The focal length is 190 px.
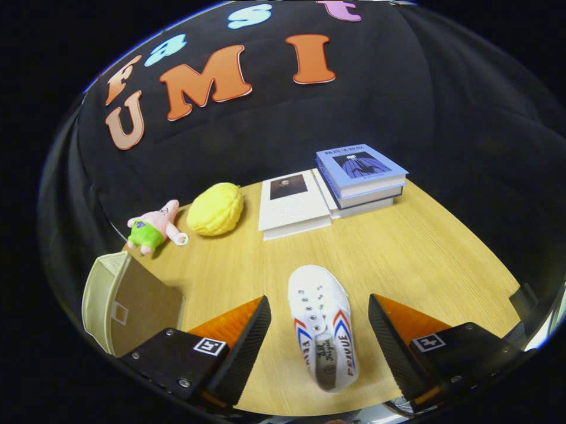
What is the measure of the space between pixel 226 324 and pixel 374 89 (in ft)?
2.830

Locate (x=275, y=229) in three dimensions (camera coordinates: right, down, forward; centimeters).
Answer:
(-1.9, 4.6, 43.0)

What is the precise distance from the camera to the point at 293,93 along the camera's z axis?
23.20 inches

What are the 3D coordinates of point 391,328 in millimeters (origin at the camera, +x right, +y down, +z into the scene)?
(56, 74, 74)

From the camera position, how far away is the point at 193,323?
283 mm

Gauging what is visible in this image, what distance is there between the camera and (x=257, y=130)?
0.677 m

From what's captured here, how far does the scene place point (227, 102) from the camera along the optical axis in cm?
60.1

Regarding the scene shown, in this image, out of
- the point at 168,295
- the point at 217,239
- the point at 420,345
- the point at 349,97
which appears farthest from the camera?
the point at 349,97

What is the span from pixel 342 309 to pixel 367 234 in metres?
0.202

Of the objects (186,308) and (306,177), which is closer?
(186,308)

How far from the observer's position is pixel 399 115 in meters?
0.600

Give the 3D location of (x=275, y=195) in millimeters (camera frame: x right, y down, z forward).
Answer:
(-23, -52, 542)

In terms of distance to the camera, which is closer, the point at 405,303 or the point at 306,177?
the point at 405,303

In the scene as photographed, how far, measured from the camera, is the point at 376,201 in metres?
0.400

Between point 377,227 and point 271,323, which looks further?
point 377,227

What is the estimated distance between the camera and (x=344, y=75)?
1.737ft

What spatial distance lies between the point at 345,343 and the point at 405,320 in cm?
13.2

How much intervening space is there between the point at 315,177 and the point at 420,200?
31.9 cm

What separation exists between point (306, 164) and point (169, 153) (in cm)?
60.5

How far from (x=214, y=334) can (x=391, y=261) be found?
11.98 inches

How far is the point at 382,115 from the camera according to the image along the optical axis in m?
0.613

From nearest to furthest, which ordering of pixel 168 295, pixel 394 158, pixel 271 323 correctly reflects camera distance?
pixel 271 323 < pixel 168 295 < pixel 394 158

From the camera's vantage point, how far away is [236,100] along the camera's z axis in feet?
1.968
